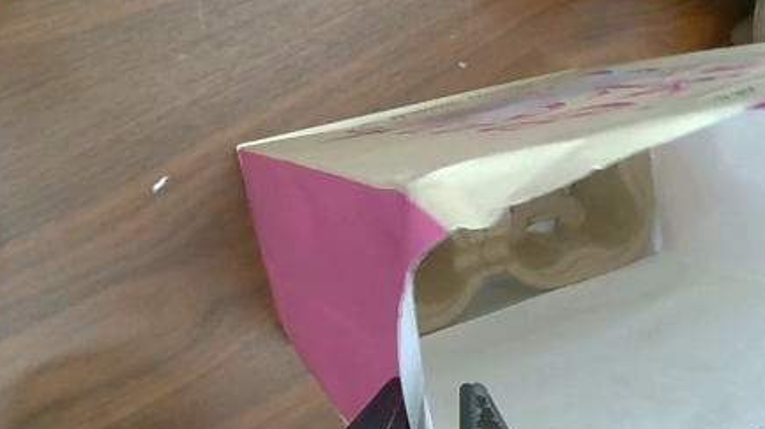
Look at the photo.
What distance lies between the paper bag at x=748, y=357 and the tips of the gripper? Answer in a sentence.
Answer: Right now, the paper bag at x=748, y=357 is 192 mm from the gripper tips.
